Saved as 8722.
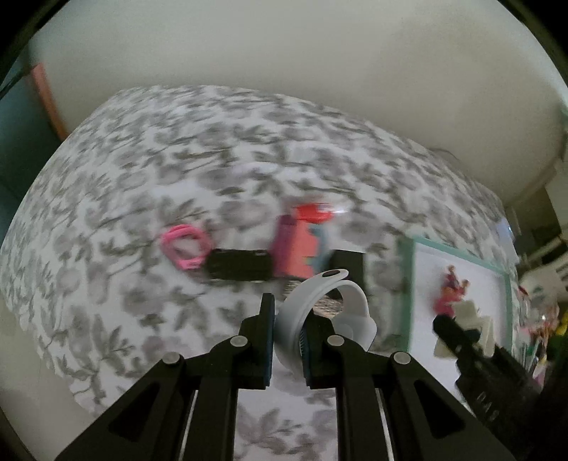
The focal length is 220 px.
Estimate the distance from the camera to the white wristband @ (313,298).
0.099 m
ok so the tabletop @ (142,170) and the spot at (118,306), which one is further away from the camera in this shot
the tabletop @ (142,170)
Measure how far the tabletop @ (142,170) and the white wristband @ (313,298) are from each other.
0.356 m
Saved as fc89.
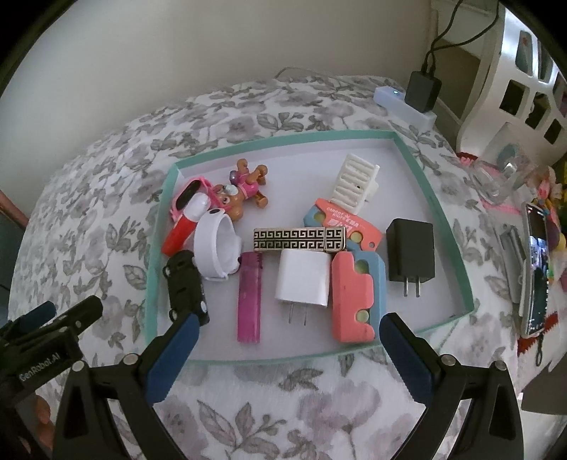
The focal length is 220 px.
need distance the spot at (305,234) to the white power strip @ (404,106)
0.305 m
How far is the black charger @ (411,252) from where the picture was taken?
0.164 m
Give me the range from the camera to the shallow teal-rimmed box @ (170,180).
0.235 m
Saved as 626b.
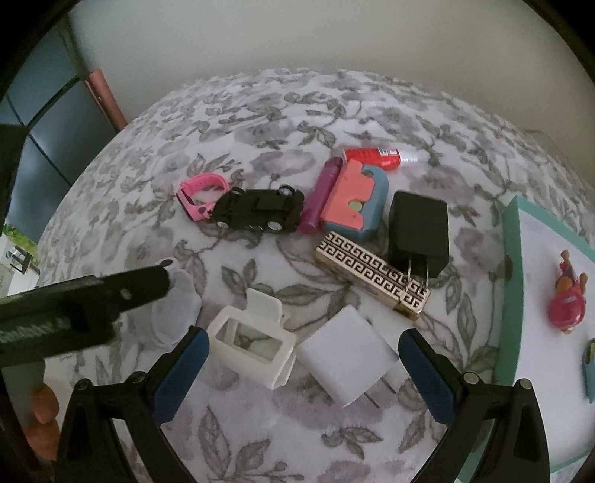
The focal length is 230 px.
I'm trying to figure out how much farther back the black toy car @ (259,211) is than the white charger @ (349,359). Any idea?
0.056 m
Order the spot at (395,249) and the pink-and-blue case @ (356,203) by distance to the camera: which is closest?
the spot at (395,249)
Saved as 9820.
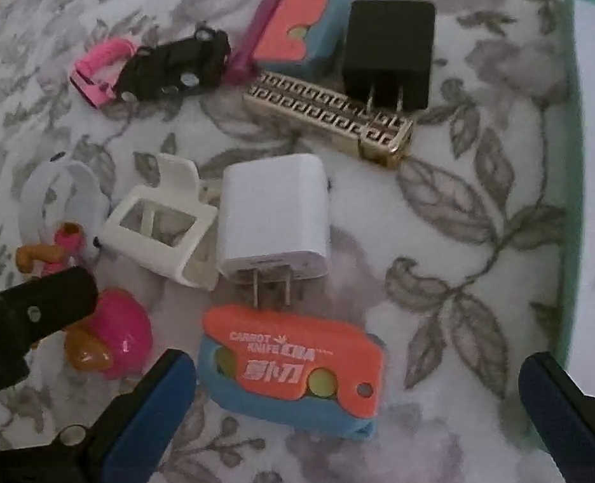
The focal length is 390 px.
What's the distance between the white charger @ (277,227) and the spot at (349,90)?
0.074 m
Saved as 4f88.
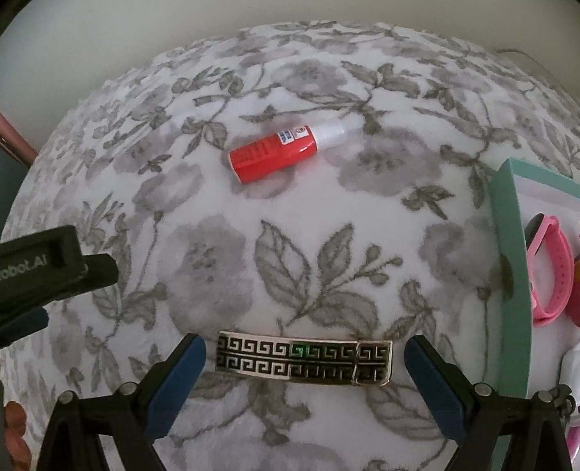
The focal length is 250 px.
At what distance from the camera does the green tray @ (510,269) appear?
0.095 m
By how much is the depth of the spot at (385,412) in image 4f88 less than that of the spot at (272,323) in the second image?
0.088 m
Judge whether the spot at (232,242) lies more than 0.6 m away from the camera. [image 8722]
no
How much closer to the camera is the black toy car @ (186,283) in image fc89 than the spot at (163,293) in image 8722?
0.051 m
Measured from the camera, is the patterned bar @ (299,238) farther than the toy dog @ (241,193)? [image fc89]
no
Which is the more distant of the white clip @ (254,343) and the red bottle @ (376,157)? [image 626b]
the red bottle
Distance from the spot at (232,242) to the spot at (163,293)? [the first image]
0.107 m
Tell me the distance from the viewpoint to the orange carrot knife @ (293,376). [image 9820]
0.132 m
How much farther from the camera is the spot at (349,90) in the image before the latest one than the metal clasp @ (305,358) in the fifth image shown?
0.067 m
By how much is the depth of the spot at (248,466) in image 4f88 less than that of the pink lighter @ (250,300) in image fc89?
0.091 m
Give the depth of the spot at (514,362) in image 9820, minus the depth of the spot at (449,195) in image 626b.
-0.045 m
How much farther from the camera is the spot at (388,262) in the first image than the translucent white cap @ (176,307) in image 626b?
0.119 m
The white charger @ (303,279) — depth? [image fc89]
0.166 m
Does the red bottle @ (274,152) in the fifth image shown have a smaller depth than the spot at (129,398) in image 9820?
no
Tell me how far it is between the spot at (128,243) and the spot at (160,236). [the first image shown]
0.053 m
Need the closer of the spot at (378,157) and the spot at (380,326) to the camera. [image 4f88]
the spot at (380,326)
